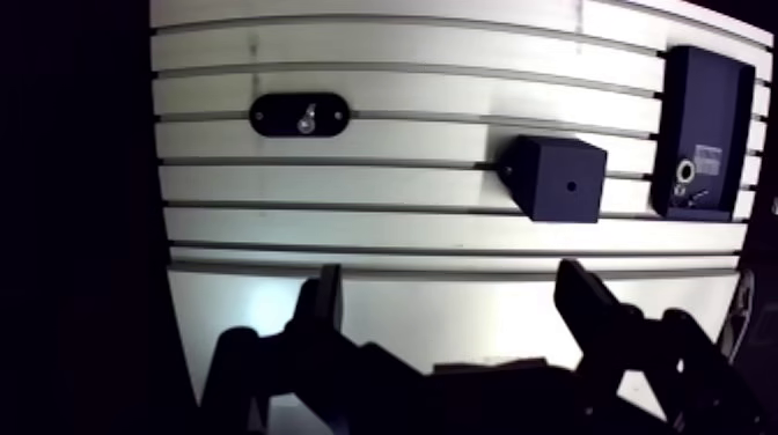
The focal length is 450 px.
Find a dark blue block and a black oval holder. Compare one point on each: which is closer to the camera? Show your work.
Dark blue block: at (559, 179), depth ≈ 39.5 cm
Black oval holder: at (298, 115), depth ≈ 43.6 cm
Depths: 39.5 < 43.6
Closer to the camera: dark blue block
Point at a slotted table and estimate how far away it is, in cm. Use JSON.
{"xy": [382, 220], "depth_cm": 48.7}
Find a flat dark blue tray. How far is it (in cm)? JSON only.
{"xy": [703, 115], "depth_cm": 42.6}
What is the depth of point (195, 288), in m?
0.504
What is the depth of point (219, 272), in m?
0.499
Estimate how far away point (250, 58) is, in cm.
42.9
